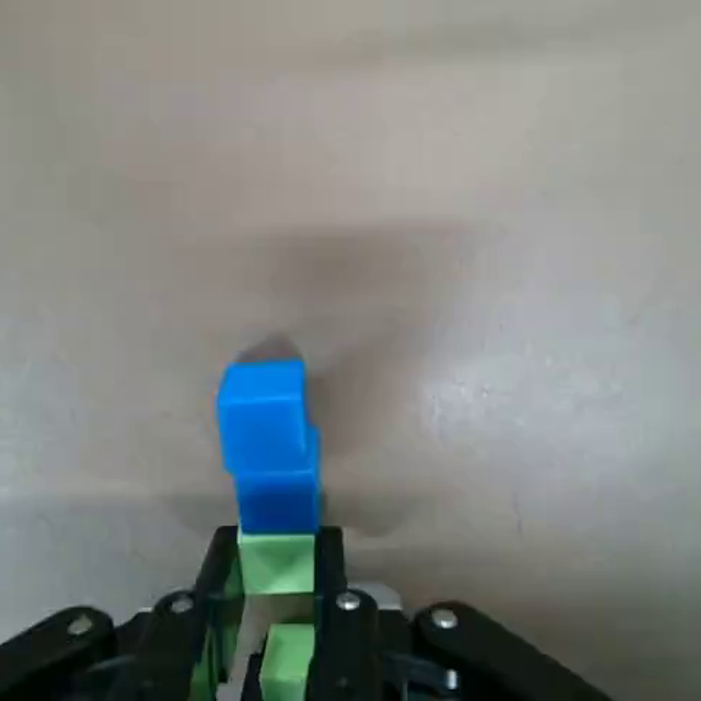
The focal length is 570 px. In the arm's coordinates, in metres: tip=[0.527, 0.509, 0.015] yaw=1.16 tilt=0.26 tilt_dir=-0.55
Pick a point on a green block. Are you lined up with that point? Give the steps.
Green block: pixel (276, 564)
Going straight down, the gripper lands at: (283, 551)
Error right in the image ≈ 0.001 m
Error up in the image ≈ 0.011 m (as if seen from straight overhead; perspective puts the point's pixel below the landing spot)
Image right, in the arm's axes = (cos(yaw), sin(yaw)) = (cos(1.16), sin(1.16)) = (0.399, 0.917)
Image up, in the arm's axes = (-sin(yaw), cos(yaw)) = (-0.917, 0.399)
Move = error right × image right + error up × image up = 0.001 × (0.399, 0.917) + 0.011 × (-0.917, 0.399) = (-0.010, 0.005) m
Goal = tip + move = (0.527, 0.509) + (-0.010, 0.005) = (0.517, 0.514) m
Distance to move = √((-0.010)² + 0.005²) = 0.011 m
Lined up (within 0.02 m)? 0.011 < 0.02, so yes
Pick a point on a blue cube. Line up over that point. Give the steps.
Blue cube: pixel (269, 435)
Going straight down, the gripper lands at: (283, 551)
Error right in the image ≈ 0.000 m
Error up in the image ≈ 0.049 m
Image right, in the arm's axes = (cos(yaw), sin(yaw)) = (cos(1.16), sin(1.16)) = (0.399, 0.917)
Image up, in the arm's axes = (-sin(yaw), cos(yaw)) = (-0.917, 0.399)
Move = error right × image right + error up × image up = 0.000 × (0.399, 0.917) + 0.049 × (-0.917, 0.399) = (-0.045, 0.020) m
Goal = tip + move = (0.527, 0.509) + (-0.045, 0.020) = (0.482, 0.529) m
Distance to move = √((-0.045)² + 0.020²) = 0.049 m
Lined up before moving (within 0.02 m)? 0.049 ≥ 0.02, so no
